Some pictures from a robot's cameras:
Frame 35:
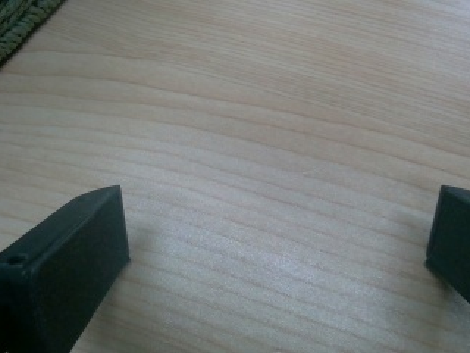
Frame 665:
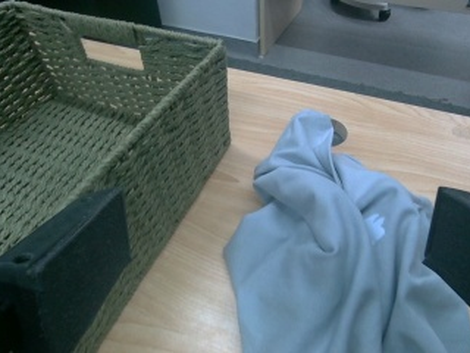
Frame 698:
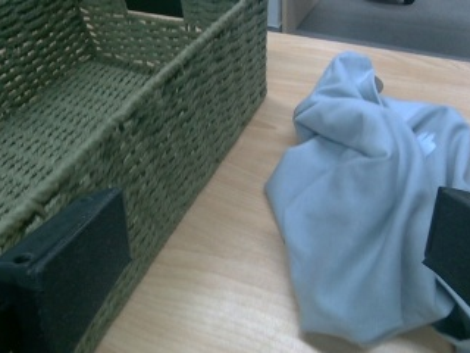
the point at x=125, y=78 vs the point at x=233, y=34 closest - The point at x=233, y=34
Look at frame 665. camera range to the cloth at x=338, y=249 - 175 millimeters
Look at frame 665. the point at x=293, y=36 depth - 1755 millimeters
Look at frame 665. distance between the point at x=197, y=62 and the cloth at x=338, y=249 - 204 millimeters
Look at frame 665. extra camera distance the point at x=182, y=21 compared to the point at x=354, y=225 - 1492 millimeters
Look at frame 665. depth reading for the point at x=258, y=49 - 1588 millimeters
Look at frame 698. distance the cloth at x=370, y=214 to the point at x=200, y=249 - 129 millimeters
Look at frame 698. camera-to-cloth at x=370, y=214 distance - 174 millimeters
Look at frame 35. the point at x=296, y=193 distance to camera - 106 millimeters
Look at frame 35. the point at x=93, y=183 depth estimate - 111 millimeters
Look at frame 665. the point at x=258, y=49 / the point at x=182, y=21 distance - 436 millimeters
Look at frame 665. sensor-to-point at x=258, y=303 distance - 204 millimeters
